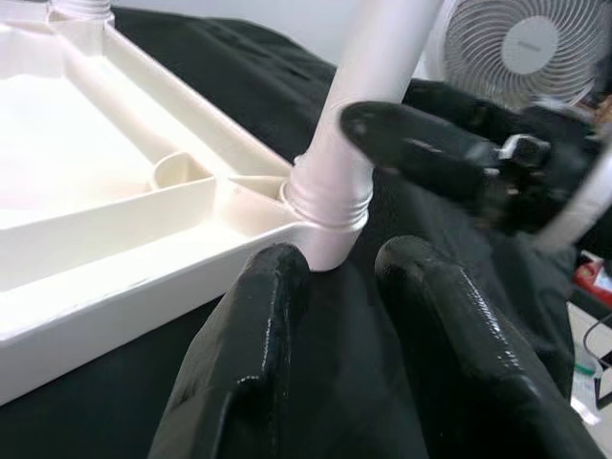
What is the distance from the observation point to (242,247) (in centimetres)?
18.9

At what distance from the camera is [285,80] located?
50.3cm

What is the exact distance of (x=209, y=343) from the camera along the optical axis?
0.202 ft

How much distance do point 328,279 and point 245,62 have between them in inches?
14.78

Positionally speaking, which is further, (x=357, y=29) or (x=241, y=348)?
(x=357, y=29)

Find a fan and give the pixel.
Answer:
(520, 48)

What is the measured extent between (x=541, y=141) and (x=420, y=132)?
0.045 meters

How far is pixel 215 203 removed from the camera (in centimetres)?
23.7

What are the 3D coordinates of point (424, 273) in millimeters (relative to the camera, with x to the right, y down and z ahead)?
(22, 9, 75)

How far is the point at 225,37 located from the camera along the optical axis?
0.574m

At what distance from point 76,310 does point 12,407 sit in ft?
0.139

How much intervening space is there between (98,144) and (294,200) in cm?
16.0

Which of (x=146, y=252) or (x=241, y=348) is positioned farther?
(x=146, y=252)

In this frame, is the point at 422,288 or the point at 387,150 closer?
the point at 422,288

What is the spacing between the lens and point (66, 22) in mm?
349

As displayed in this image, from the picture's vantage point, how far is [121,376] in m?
0.161

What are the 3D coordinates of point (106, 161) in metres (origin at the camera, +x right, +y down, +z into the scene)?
(-0.140, -0.046, 0.268)

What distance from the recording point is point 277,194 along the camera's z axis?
9.42 inches
